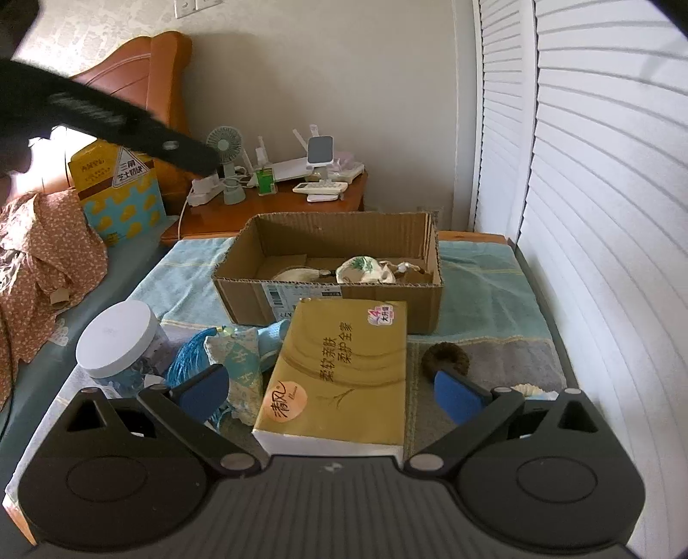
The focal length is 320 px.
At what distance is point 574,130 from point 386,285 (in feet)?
0.875

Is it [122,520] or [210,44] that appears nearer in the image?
[122,520]

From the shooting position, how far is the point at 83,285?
2.072 ft

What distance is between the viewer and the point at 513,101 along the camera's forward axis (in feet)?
1.500

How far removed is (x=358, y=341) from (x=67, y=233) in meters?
0.874

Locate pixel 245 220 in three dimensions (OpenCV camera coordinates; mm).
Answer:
(-205, -174, 712)

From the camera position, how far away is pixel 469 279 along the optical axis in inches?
14.38

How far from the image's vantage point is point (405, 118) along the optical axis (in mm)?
818

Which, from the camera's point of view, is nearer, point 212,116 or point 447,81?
point 447,81

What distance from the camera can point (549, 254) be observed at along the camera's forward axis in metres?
0.332

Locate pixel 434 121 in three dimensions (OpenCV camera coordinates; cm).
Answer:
(29.3, -50.6, 80.4)

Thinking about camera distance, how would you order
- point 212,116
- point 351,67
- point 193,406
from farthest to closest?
1. point 212,116
2. point 351,67
3. point 193,406

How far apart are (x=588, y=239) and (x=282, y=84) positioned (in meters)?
0.904

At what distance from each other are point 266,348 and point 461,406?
18.9cm

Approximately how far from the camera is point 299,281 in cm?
34.9

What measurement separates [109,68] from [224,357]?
1.198m

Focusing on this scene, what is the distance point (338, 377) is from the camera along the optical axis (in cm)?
21.2

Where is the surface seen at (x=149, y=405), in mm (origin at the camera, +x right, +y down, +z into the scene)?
(-50, 30, 73)

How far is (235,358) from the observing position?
0.792 feet

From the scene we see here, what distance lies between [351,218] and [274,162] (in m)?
0.703

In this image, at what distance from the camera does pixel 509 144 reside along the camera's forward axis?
0.524m

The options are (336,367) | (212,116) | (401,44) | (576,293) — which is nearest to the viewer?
(336,367)

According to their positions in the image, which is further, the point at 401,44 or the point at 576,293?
the point at 401,44
